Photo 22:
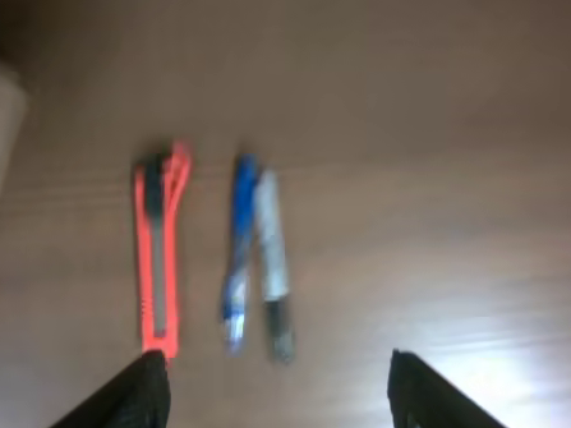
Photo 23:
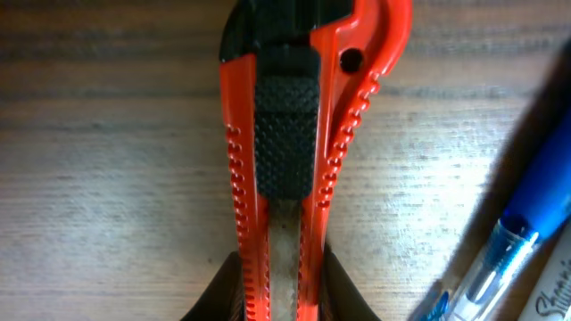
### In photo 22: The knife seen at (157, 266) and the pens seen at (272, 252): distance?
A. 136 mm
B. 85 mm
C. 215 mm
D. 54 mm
B

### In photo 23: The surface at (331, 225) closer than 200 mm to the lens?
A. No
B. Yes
B

